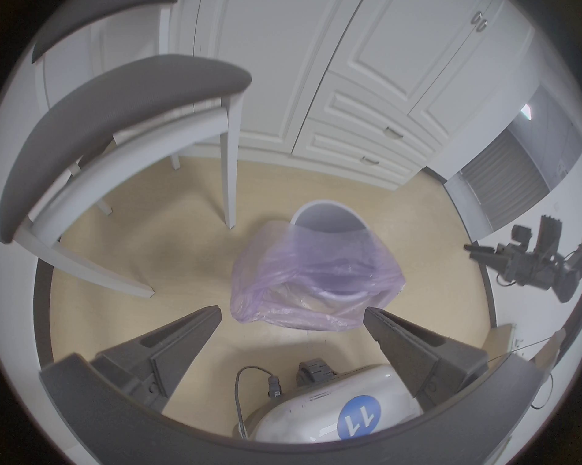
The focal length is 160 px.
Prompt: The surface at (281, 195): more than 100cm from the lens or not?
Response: no

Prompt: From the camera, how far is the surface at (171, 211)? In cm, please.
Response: 47.2cm

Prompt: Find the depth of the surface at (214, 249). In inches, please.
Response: 18.6in

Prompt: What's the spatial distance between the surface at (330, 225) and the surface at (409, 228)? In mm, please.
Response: 788mm

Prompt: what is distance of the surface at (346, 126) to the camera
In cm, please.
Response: 54.3cm

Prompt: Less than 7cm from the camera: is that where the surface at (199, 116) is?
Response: no

